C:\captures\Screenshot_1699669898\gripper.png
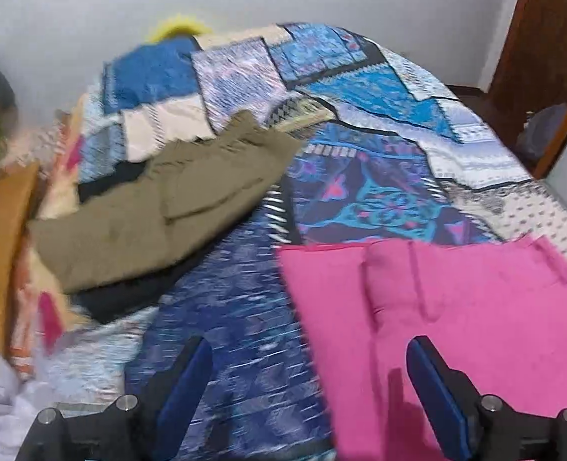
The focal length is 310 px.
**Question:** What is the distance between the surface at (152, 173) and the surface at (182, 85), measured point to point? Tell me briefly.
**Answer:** 271 mm

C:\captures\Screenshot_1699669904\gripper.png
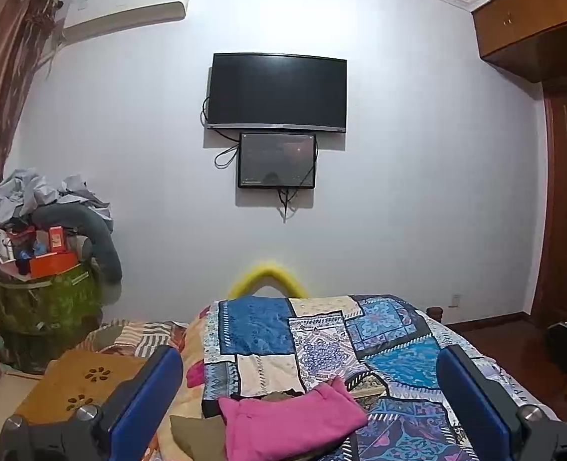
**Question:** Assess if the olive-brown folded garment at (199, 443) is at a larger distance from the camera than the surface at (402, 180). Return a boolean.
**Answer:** False

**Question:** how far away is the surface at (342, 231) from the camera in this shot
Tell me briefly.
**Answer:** 1699 mm or so.

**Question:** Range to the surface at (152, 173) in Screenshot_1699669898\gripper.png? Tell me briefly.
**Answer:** 393 mm from the camera.

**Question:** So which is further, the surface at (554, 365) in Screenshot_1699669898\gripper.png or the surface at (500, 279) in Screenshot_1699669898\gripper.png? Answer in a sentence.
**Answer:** The surface at (500, 279) in Screenshot_1699669898\gripper.png is farther.

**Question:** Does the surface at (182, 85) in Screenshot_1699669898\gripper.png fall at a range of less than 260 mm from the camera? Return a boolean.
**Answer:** False

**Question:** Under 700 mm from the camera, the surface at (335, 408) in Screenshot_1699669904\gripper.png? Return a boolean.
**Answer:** True

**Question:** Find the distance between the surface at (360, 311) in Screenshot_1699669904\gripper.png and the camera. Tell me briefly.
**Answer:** Close to 903 mm.

